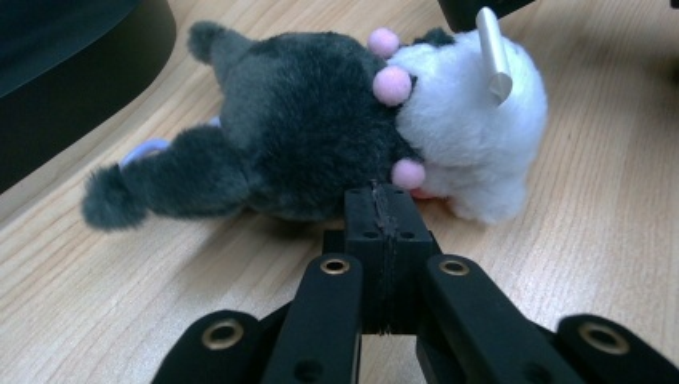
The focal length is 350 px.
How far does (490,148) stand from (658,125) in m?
0.120

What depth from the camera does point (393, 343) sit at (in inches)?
4.05

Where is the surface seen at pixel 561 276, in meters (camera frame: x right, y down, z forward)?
(0.075, 0.029, 0.118)

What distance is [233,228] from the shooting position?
0.413 feet

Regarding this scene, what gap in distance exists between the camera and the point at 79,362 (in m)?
0.102

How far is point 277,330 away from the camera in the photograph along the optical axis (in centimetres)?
6.3

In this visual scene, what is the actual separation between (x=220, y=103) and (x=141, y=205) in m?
0.083

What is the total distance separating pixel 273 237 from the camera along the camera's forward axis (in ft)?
0.407

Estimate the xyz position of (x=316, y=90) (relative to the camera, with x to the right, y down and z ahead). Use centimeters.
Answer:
(-0.6, -2.8, 9.4)

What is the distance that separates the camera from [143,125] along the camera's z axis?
6.01 inches

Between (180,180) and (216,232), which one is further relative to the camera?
(216,232)

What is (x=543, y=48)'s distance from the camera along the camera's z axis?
186 millimetres

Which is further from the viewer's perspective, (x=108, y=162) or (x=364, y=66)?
(x=108, y=162)

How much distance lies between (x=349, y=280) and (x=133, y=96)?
5.86 inches

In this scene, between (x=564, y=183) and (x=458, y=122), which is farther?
(x=564, y=183)

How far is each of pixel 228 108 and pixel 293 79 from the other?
1.9cm

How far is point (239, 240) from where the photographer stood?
4.86 inches

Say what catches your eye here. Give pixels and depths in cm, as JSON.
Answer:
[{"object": "small plush toy", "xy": [337, 132], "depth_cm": 9.3}]
